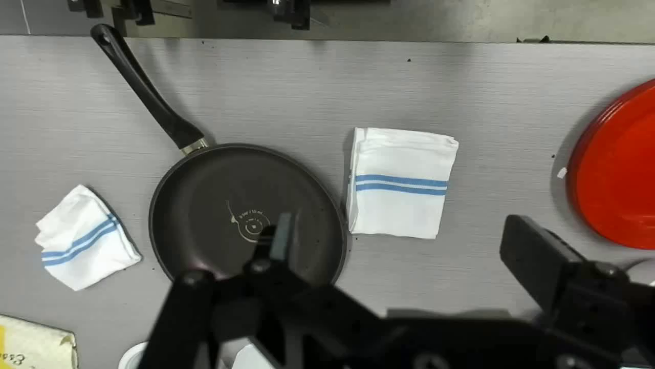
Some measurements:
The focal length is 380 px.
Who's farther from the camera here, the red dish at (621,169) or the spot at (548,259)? The red dish at (621,169).
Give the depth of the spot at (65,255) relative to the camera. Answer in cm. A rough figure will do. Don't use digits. Sixty-four centimetres.
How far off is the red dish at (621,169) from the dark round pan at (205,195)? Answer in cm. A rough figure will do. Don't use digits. Sixty-three centimetres.
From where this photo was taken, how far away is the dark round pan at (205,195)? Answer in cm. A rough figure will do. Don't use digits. Sixty-two centimetres.
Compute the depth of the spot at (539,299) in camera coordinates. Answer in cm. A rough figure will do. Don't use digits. Fourteen centimetres.
